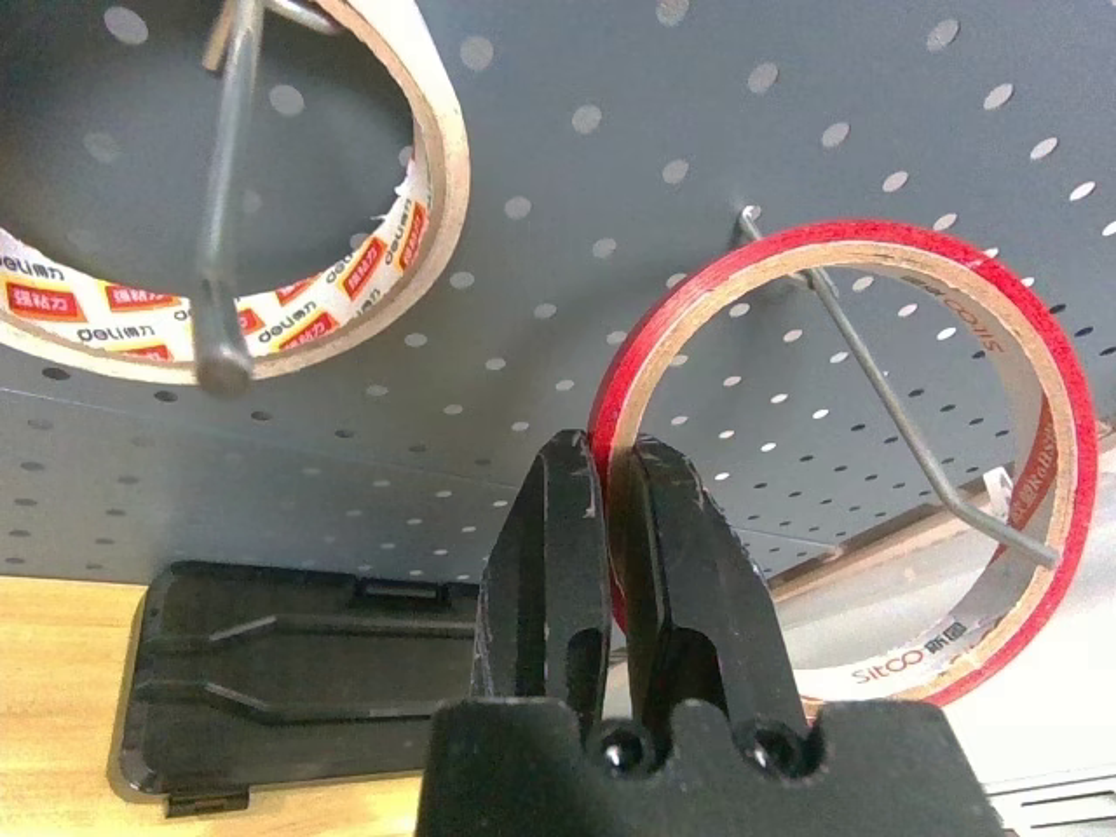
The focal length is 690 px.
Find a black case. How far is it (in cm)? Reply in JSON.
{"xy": [276, 675], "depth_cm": 25.9}
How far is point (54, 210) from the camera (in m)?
0.124
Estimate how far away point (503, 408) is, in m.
0.215
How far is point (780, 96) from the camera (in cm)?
14.3
